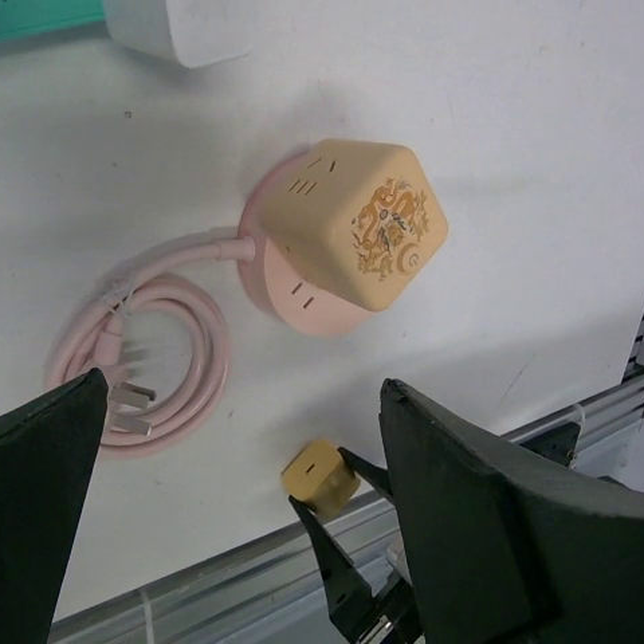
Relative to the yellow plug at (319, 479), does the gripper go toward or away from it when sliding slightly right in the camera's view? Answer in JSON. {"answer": "toward"}
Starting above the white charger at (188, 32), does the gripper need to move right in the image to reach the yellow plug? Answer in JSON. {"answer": "yes"}
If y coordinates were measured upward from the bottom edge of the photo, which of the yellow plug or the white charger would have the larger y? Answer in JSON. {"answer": "the white charger"}
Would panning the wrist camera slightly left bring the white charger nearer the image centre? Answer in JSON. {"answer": "yes"}
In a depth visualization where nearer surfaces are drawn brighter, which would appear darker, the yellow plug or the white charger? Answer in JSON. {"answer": "the yellow plug"}
